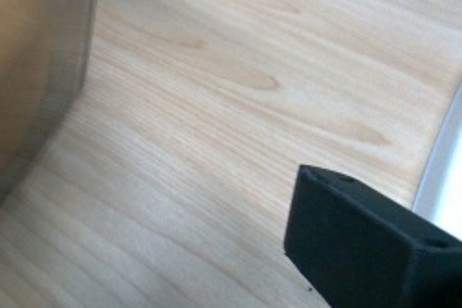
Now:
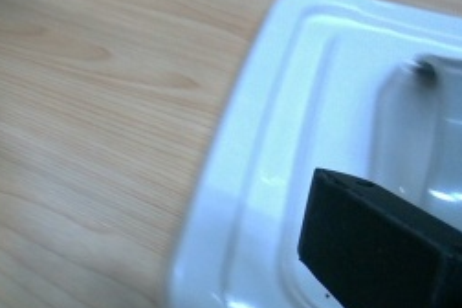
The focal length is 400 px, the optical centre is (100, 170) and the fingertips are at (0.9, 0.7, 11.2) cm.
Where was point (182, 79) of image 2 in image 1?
[369, 132]
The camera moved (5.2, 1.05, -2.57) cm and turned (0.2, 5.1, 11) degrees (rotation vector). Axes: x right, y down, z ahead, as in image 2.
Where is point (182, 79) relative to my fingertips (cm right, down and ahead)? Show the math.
Same point in image 1: (369, 132)
Lens distortion: small
Corrected for the turn = (369, 132) rotated by (-0.2, -5.1, -11) degrees = (309, 91)
Disparity in x = 309 - 182 = 127 px
Pixels from centre = 309 - 100 = 209 px
Depth = (focal length × move right - pixels from centre × move ahead) / disparity = (400 × 5.2 - 209 × (-2.57)) / 127 = (2080 - (-537.13)) / 127 = 2617.13 / 127 = 20.6 cm
Right of the camera = (x - centre x) × depth / focal length = (182 - 100) × 20.6 / 400 = 4.2 cm
Down from the camera = (y - centre y) × depth / focal length = (79 - 170) × 20.6 / 400 = -4.7 cm
From the fingertips = (right, down, depth) - fingertips = (4.2, -4.7, 20.6) - (0.9, 0.7, 11.2) = (3.3, -5.4, 9.4) cm
Between the fingers? no
